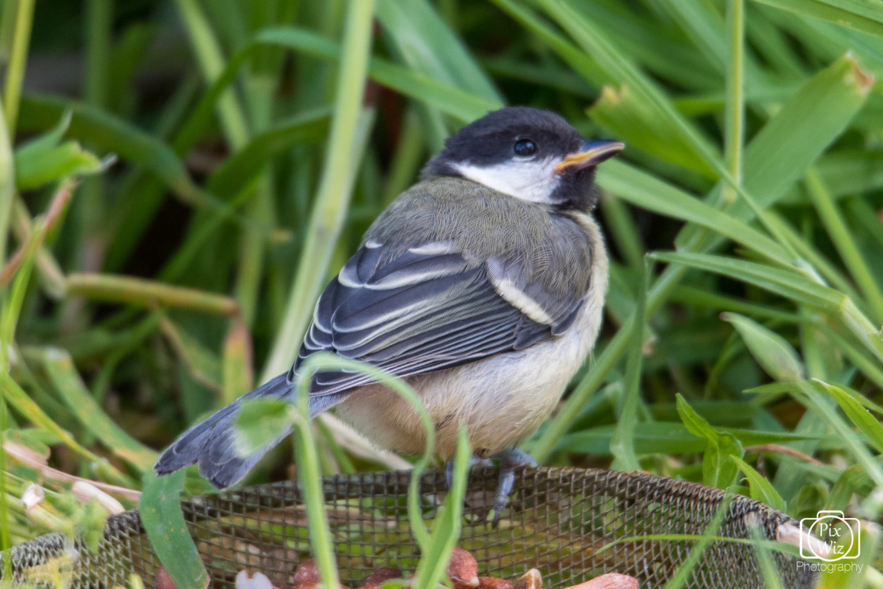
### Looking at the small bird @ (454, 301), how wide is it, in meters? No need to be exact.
Around 0.05 meters across.

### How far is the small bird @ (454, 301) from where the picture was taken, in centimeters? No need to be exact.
Roughly 27 centimeters from the viewpoint.

